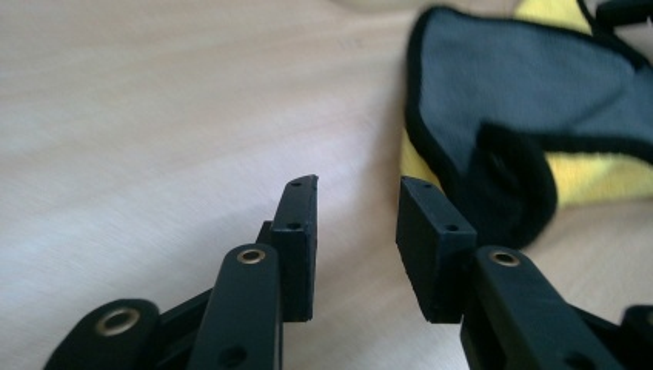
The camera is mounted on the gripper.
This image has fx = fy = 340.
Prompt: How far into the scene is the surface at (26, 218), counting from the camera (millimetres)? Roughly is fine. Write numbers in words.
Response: one hundred ten millimetres

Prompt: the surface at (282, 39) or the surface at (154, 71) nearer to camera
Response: the surface at (154, 71)

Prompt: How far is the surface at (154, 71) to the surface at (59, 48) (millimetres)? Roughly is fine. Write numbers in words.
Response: thirty-nine millimetres

